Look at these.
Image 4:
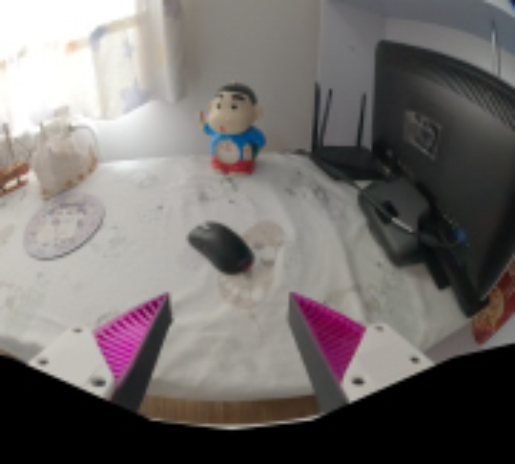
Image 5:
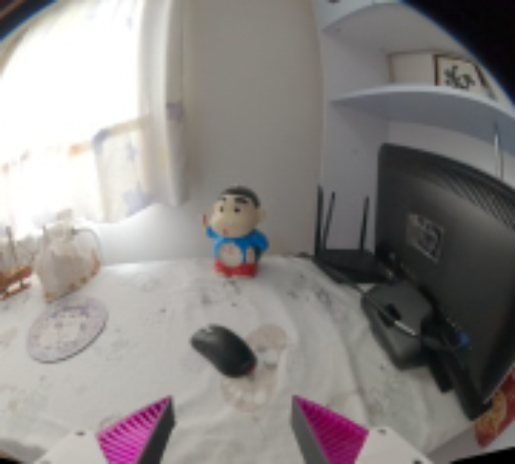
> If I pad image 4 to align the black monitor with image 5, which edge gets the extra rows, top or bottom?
Top
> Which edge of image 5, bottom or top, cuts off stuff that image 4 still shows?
Bottom
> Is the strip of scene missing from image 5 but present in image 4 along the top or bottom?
Bottom
